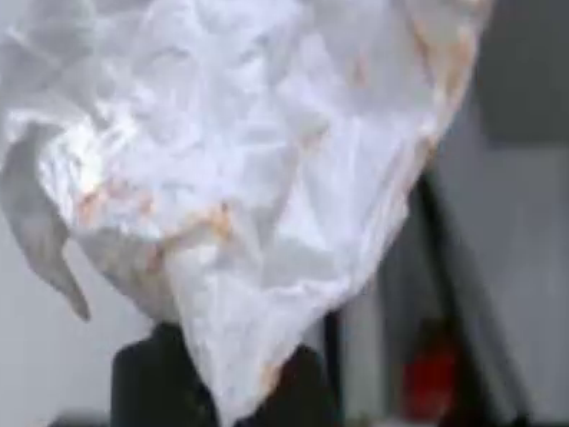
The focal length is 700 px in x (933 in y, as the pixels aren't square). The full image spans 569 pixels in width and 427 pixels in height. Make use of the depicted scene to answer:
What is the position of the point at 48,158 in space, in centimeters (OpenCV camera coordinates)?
(-3.7, -0.7, 10.6)

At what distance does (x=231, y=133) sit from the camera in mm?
108

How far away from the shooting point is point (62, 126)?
10.7 cm

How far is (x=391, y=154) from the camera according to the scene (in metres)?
0.11

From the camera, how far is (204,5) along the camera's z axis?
0.11 m

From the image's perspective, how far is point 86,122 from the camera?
0.11 meters

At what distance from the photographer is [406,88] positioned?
0.382 ft

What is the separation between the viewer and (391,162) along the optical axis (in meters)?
0.11

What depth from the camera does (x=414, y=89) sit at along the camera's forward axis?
0.12 metres

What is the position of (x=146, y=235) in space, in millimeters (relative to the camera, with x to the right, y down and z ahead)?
(-20, 2, 101)

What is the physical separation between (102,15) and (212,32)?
19 mm

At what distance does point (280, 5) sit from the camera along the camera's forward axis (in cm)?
11.5

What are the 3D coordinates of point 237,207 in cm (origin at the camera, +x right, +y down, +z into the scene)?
(-0.7, -0.1, 10.4)
